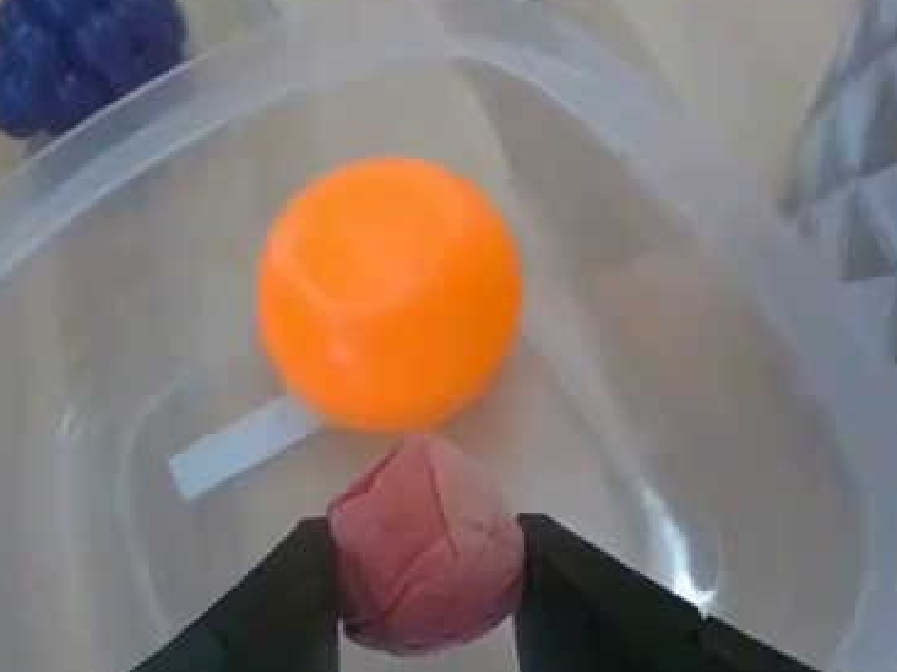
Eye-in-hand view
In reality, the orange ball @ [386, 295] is 5.0 centimetres wide.
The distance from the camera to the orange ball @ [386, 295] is 13.9 centimetres.
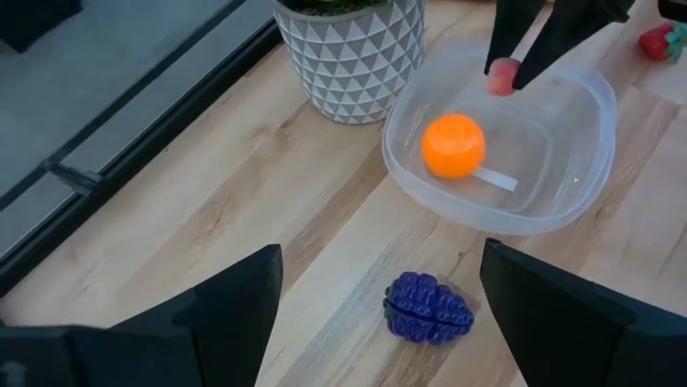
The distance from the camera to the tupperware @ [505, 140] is 32.8 centimetres.
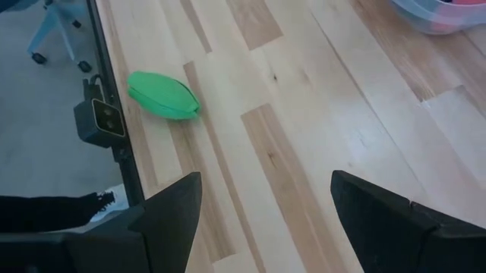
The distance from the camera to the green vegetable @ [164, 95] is 27.6 centimetres.
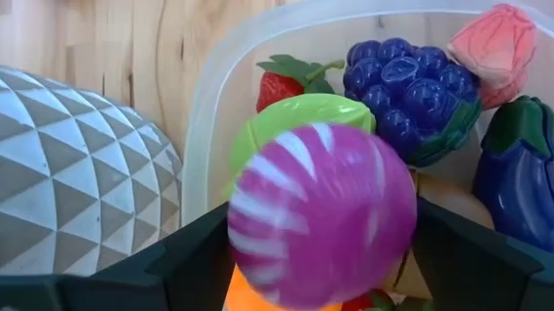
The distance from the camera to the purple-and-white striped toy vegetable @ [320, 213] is 7.6 centimetres.
